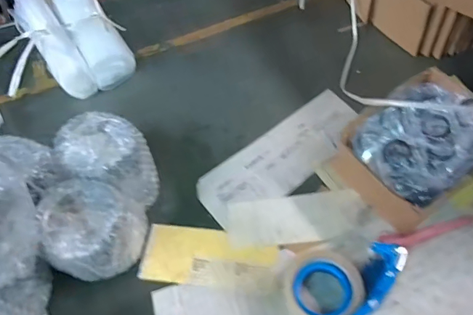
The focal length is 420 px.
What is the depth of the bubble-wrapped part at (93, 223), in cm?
55.4
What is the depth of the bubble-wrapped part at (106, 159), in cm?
61.4
